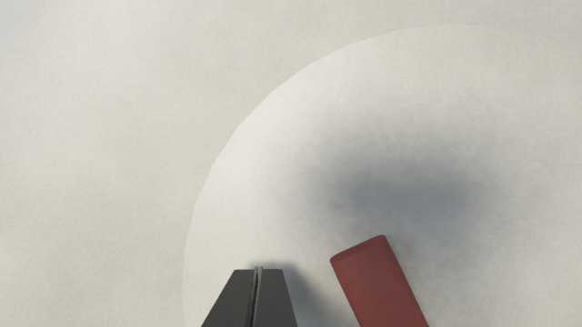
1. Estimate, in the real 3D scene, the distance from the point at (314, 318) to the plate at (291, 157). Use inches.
approx. 1.8 in
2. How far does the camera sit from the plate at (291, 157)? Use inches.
approx. 4.4 in
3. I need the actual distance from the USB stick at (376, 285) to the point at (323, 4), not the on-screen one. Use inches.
approx. 3.0 in
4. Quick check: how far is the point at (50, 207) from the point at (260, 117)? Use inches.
approx. 2.4 in
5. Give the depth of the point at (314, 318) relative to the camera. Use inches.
approx. 4.4 in
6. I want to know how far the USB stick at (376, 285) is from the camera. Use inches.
approx. 4.1 in
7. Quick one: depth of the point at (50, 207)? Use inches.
approx. 4.1 in
